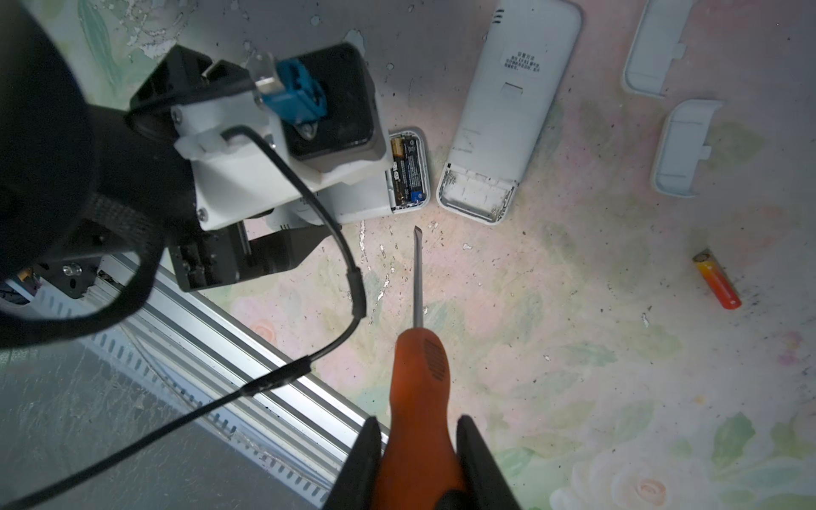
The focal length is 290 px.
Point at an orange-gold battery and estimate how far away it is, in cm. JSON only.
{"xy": [712, 273], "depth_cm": 20.4}
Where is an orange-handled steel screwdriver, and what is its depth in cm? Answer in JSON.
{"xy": [420, 470], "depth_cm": 6.7}
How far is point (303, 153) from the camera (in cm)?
10.2
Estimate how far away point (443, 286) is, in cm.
24.3
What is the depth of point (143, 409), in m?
0.323
